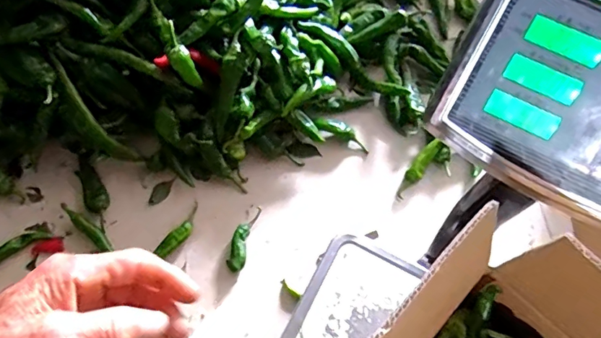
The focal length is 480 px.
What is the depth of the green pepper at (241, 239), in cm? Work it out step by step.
Edge pixels: (257, 207), (236, 272)
Real span ~ 9.5 cm
Span in the image = sqrt((257 - 236)**2 + (272 - 207)**2) = 68 px
Depth = focal length * real span / span in the image = 480 * 9.5 / 68 = 67.1 cm
